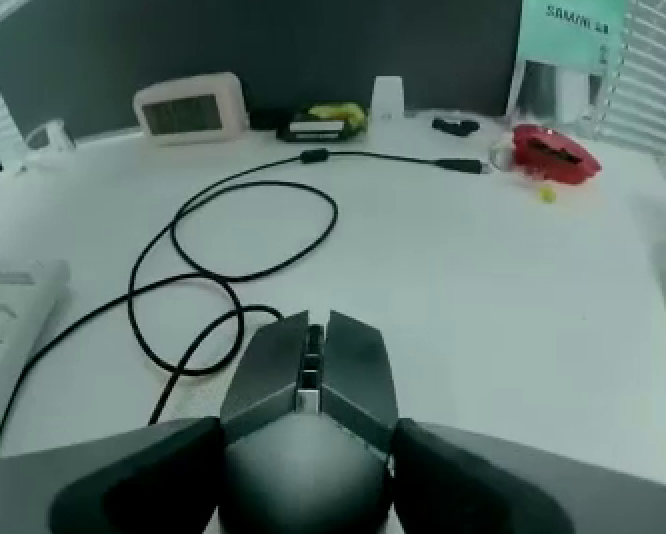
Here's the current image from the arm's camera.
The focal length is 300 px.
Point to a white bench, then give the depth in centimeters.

column 541, row 287, 20 cm

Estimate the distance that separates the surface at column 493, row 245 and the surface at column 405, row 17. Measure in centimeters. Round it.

Approximately 28 cm

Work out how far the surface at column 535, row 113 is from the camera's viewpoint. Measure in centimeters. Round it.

Approximately 35 cm

